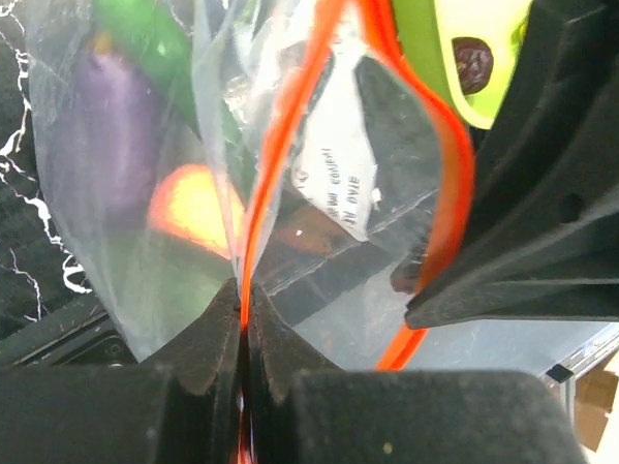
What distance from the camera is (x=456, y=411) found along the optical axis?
0.033 m

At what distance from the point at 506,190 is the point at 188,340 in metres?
0.130

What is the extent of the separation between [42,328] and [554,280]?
35.0 cm

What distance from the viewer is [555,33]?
13.8 centimetres

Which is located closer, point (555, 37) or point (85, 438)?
point (85, 438)

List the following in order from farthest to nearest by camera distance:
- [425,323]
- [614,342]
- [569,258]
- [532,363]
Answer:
[614,342] > [532,363] > [425,323] > [569,258]

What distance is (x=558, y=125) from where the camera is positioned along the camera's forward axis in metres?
0.154

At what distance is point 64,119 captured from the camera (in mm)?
284

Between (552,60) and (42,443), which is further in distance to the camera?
(552,60)

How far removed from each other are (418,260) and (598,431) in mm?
2313

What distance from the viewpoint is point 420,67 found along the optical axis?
38.7cm

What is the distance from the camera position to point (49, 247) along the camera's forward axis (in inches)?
12.46

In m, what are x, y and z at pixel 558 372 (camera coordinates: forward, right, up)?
(0.813, 0.419, -0.239)

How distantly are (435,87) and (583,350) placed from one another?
0.660 metres

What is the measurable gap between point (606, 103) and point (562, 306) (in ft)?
0.274

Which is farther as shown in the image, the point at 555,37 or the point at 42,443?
the point at 555,37

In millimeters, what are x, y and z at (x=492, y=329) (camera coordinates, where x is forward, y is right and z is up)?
(661, 253, -136)

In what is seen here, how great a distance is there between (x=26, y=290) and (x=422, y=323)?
294 mm

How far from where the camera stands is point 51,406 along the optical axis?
2.9 centimetres

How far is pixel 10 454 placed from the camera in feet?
0.089

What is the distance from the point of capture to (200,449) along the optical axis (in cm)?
5.2

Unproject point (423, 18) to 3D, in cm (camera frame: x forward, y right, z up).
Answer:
(34.6, 8.3, 16.0)

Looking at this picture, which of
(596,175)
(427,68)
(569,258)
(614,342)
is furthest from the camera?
(614,342)
